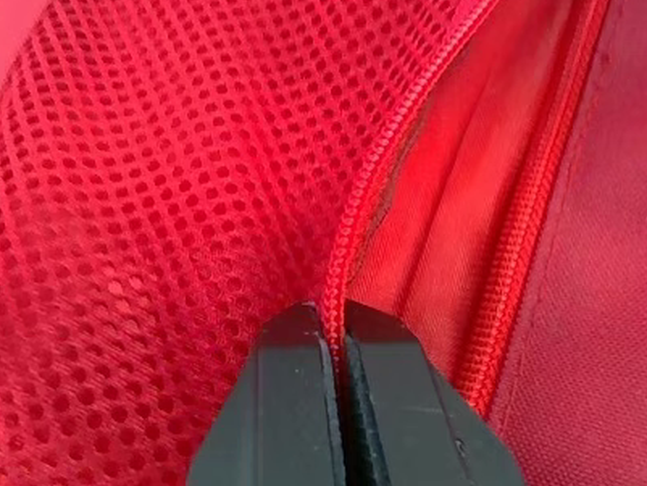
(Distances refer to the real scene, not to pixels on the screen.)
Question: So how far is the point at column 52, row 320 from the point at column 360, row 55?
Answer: 7.5 centimetres

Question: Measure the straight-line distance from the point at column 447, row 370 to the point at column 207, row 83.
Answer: 7.2 centimetres

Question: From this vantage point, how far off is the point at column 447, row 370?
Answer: 9.6 centimetres

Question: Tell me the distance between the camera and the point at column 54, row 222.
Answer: 10.9 centimetres

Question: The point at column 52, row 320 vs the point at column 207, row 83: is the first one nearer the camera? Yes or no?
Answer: Yes

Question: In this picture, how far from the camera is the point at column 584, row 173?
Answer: 11.0 centimetres

